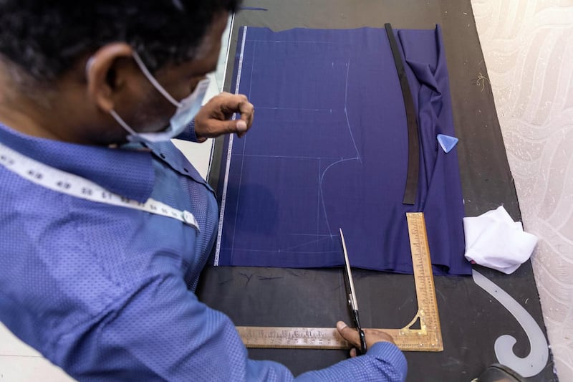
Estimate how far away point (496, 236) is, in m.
0.985
